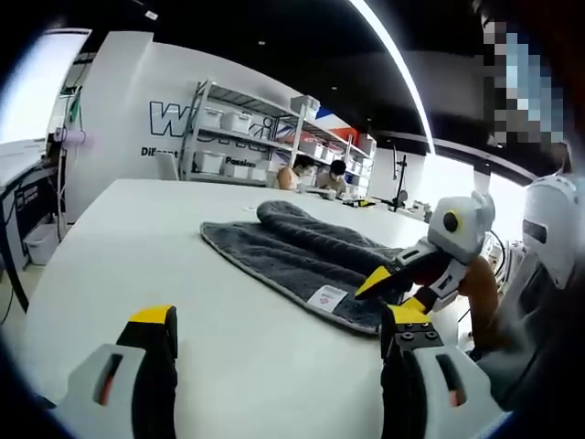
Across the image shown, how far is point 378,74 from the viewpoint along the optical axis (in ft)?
7.25

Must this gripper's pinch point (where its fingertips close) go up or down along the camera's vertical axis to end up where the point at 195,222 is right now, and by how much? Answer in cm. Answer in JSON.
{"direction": "up", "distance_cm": 4.7}

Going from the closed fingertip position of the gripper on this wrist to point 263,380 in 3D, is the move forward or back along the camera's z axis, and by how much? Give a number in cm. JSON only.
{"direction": "back", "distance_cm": 2.5}

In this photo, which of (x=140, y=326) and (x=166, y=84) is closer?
(x=140, y=326)

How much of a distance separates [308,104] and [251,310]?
3.18 m

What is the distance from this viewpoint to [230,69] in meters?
2.15

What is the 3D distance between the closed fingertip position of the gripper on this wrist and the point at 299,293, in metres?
0.08

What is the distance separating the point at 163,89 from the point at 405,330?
2890 millimetres

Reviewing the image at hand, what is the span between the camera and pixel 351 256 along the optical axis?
283 mm

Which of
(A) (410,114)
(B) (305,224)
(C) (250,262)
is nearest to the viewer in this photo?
(C) (250,262)

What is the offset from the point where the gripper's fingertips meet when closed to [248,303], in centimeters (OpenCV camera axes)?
(-3.7, 3.3, 5.8)

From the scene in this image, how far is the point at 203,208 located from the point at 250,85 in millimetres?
2912

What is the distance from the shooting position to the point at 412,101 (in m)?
2.69

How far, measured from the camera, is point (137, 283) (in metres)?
0.15

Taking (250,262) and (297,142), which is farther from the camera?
(297,142)

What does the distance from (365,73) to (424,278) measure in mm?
3452

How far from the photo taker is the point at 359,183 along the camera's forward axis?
501.4cm

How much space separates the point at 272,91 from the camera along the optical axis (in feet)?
9.08

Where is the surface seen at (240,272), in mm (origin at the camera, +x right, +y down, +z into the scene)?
(-60, 66, 238)

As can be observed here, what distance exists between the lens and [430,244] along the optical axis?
0.638ft

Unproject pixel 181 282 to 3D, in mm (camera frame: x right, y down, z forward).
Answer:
(-117, 68, 183)

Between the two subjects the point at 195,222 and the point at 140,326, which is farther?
the point at 195,222

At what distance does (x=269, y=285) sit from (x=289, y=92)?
3683 millimetres

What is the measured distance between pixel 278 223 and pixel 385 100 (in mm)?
4120

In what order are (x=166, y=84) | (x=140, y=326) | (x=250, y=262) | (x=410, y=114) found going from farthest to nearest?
(x=410, y=114) > (x=166, y=84) > (x=250, y=262) > (x=140, y=326)

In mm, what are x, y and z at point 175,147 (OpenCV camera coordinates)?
(-1472, -966, 2116)

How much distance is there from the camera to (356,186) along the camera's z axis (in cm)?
493.9
